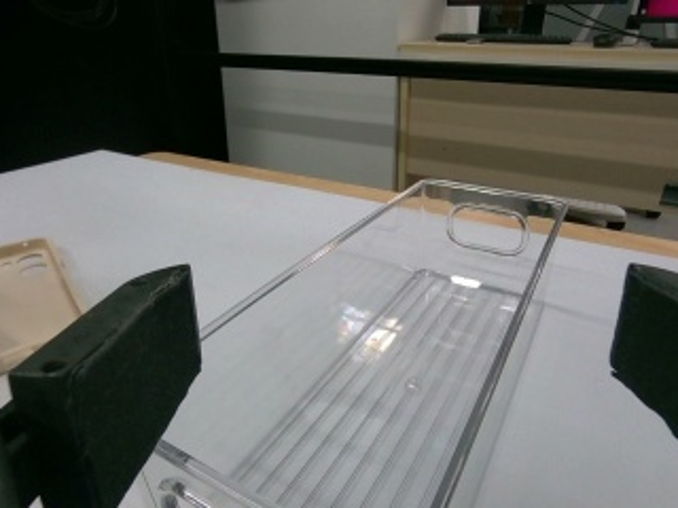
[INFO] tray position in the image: <395, 350>
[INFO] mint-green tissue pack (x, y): Can't see any mint-green tissue pack.
